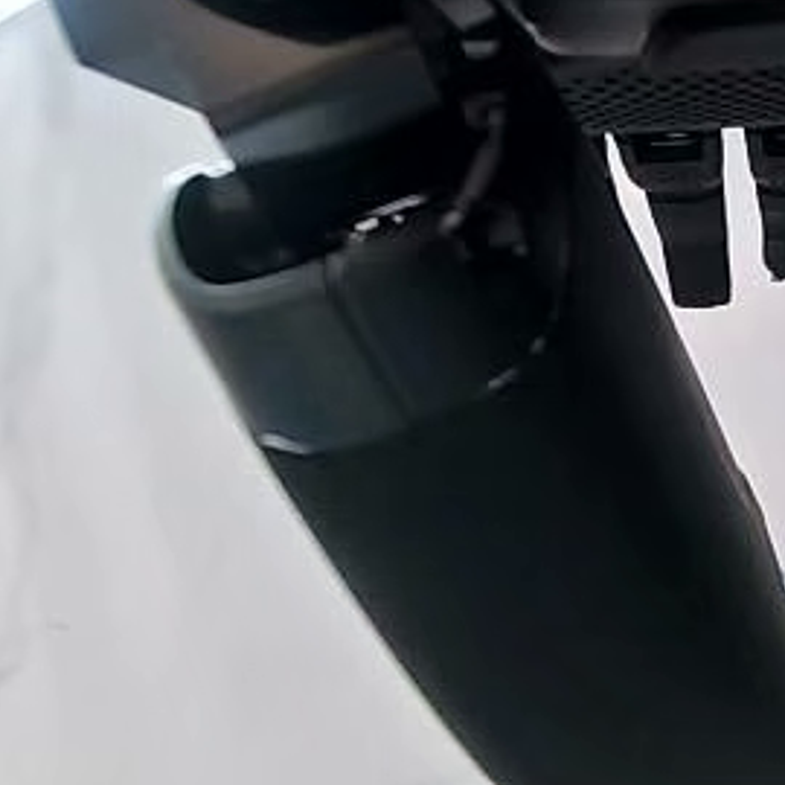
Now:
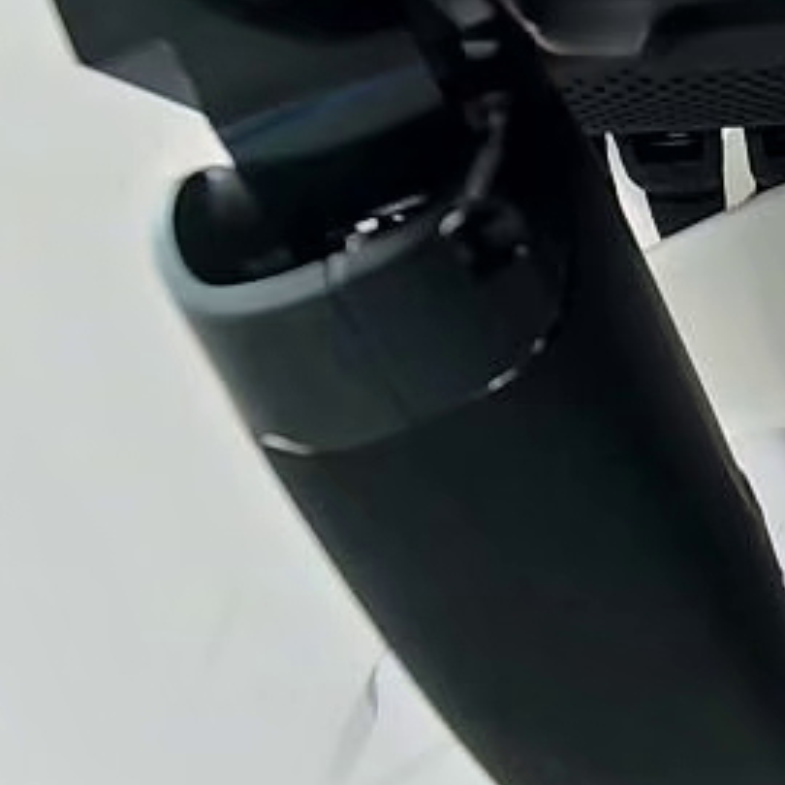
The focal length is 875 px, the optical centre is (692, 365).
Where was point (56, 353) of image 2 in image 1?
hidden
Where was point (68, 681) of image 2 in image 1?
hidden
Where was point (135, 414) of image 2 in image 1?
hidden
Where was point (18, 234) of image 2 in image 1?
hidden
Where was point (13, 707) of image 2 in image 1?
hidden
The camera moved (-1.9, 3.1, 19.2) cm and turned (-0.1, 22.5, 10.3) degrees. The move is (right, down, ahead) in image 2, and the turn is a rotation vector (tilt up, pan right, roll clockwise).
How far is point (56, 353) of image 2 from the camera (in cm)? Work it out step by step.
Same point in image 1: hidden, so can't triangulate
Estimated depth: about 46.5 cm
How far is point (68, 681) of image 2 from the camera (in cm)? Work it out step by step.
Same point in image 1: hidden, so can't triangulate
Estimated depth: about 45.7 cm
